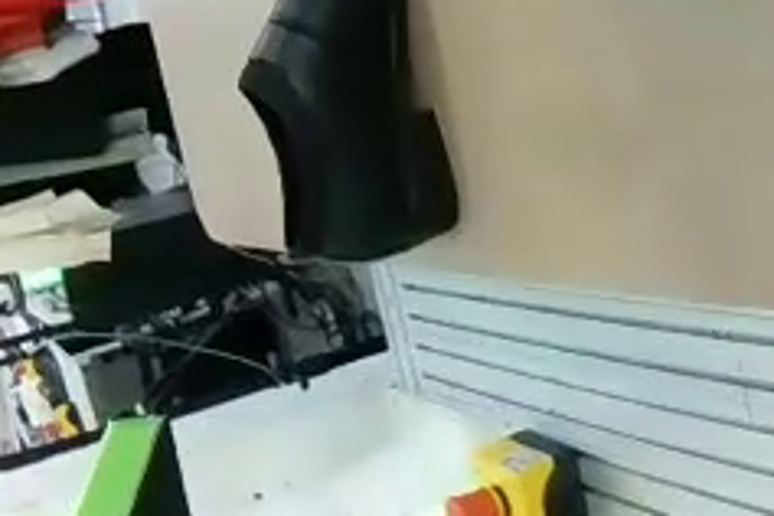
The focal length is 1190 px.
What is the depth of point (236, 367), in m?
3.76
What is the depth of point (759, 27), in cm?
44.7
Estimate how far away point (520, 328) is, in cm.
93.5
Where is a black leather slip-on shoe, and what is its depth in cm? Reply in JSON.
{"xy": [328, 73], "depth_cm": 64.6}
